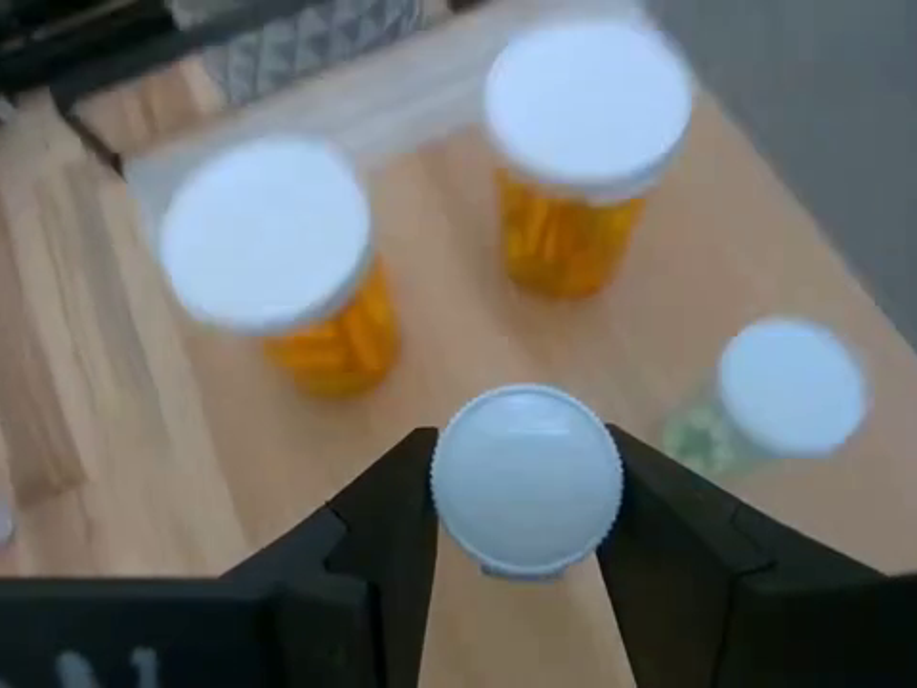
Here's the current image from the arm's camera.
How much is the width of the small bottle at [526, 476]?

2.6 centimetres

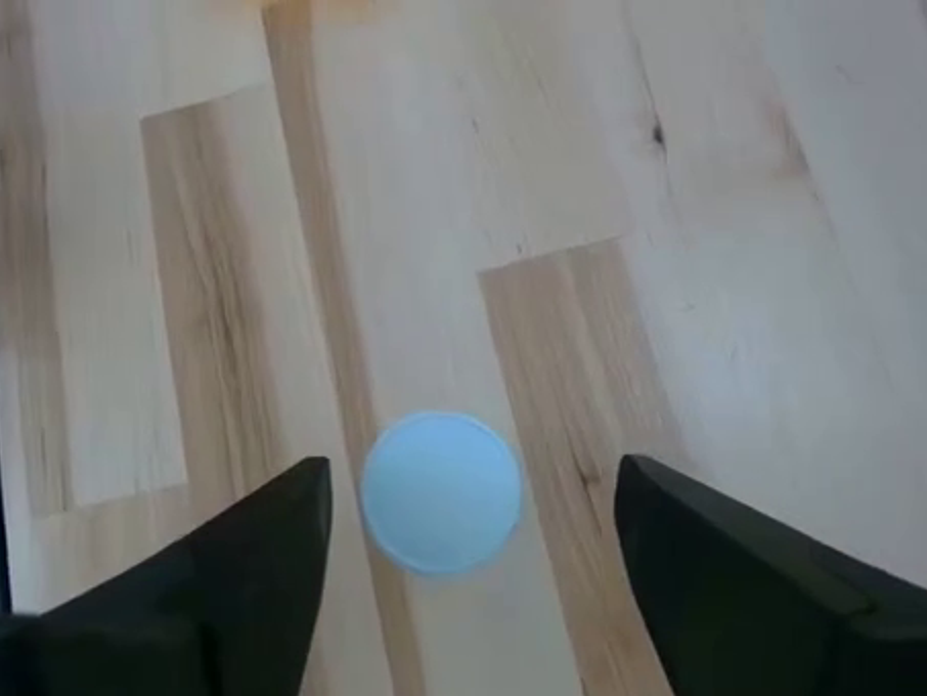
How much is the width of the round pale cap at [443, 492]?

2.6 centimetres

